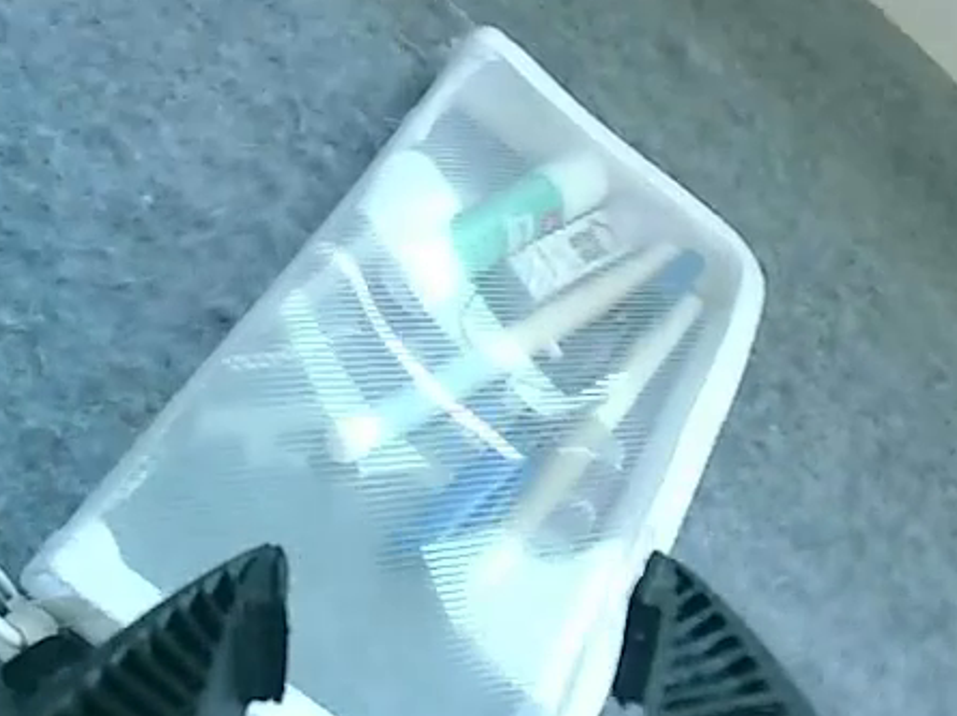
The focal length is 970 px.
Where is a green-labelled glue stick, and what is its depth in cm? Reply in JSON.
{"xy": [564, 188], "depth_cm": 30.1}
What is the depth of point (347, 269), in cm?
26.7
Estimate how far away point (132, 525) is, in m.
0.222
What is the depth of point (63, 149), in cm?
25.4
